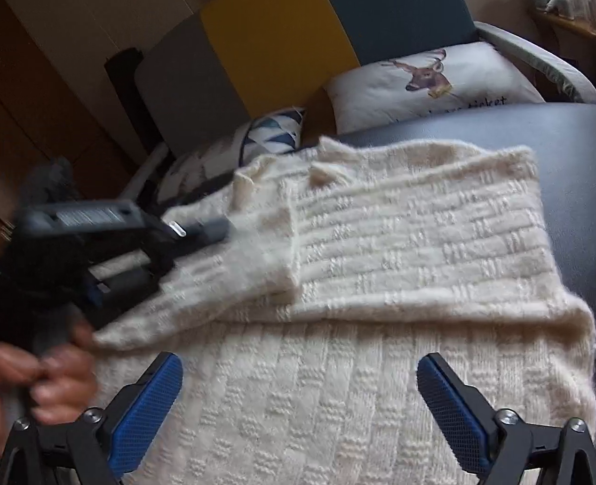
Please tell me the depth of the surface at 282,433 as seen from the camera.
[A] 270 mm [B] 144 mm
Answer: B
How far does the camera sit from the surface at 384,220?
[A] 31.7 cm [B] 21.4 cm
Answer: B
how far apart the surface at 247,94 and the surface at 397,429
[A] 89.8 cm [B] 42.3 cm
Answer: A
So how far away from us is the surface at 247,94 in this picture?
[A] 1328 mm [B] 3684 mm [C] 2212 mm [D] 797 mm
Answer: D
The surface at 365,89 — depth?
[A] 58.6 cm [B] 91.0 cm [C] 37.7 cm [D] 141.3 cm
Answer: A
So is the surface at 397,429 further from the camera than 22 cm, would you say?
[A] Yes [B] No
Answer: B
